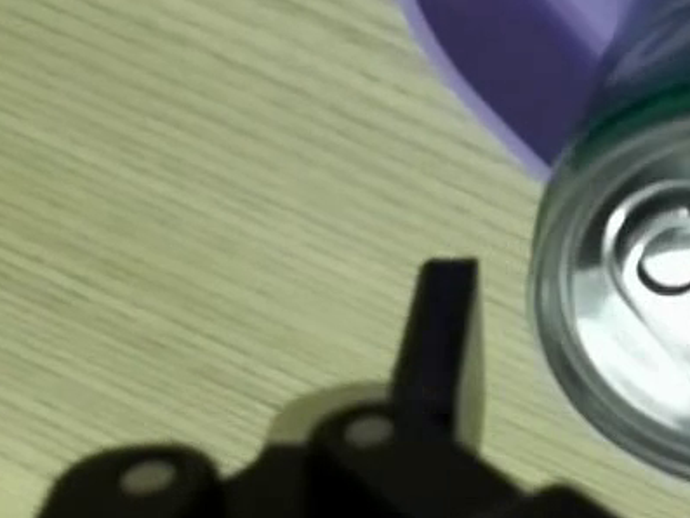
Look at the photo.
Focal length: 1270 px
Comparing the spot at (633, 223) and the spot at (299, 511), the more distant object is the spot at (633, 223).
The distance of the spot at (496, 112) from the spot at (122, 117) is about 9.6 cm.
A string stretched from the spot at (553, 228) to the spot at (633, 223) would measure 1.0 cm.
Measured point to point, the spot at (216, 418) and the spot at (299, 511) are 21.1 cm apart.
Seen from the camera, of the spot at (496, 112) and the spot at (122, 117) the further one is the spot at (122, 117).
